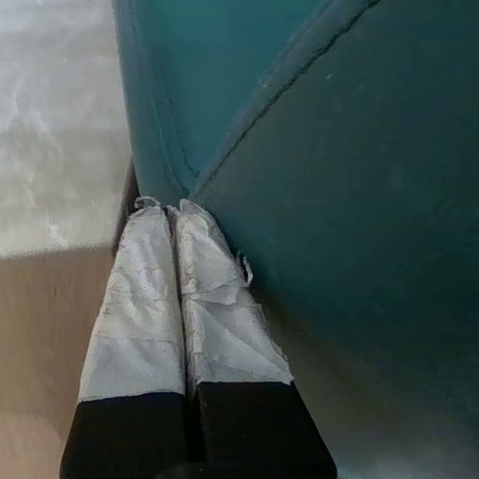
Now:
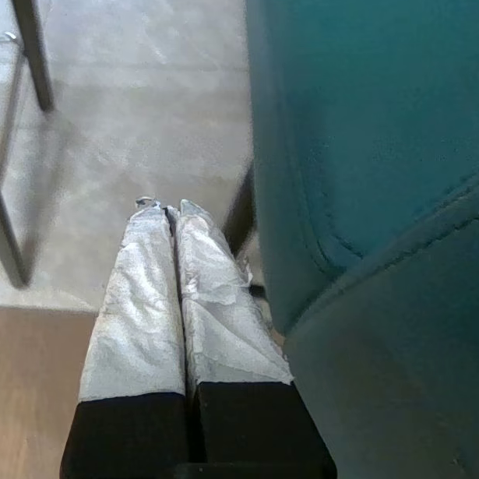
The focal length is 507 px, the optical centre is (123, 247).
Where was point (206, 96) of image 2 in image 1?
[87, 33]
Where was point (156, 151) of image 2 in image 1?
[45, 93]
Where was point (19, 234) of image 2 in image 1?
out of view
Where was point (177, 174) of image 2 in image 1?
[69, 112]
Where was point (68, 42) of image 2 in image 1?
out of view
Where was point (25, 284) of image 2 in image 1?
out of view
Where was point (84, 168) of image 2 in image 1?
out of view
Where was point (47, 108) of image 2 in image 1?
out of view
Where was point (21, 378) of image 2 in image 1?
out of view
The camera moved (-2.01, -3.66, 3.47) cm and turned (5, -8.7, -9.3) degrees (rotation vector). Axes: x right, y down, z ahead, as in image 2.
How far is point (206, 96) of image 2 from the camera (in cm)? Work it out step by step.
Same point in image 1: (87, 33)
Lens distortion: small
Corrected for the turn = (87, 33) rotated by (-5, 8.7, 9.3) degrees = (194, 86)
Disparity in x = 194 - 206 = -12 px
Pixels from centre = 194 - 123 = 71 px
Depth = (focal length · move right - pixels from centre · move ahead) / disparity = (507 · (-2.01) - 71 · 3.47) / (-12) = (-1019.07 - 246.37) / (-12) = -1265.44 / (-12) = 105.5 cm
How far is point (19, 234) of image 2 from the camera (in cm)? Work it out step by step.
Same point in image 1: out of view, so can't triangulate
Depth by eye ≈ 89.3 cm
